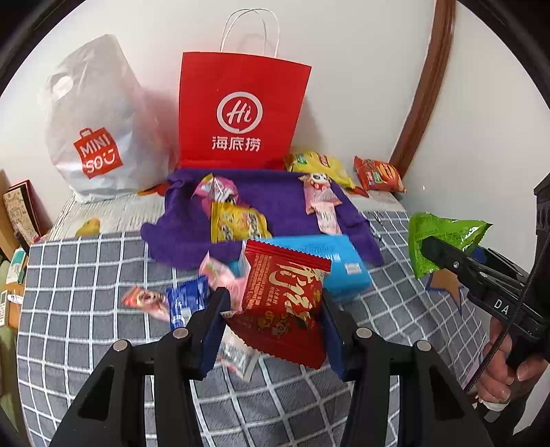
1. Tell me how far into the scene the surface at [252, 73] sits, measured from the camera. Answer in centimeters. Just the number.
27.9
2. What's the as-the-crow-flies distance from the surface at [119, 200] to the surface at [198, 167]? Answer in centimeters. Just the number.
17.8
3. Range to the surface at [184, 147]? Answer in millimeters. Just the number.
360
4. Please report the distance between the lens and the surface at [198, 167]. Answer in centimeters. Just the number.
39.4
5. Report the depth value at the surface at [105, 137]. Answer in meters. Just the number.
0.241
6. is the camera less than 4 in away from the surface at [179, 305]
nope
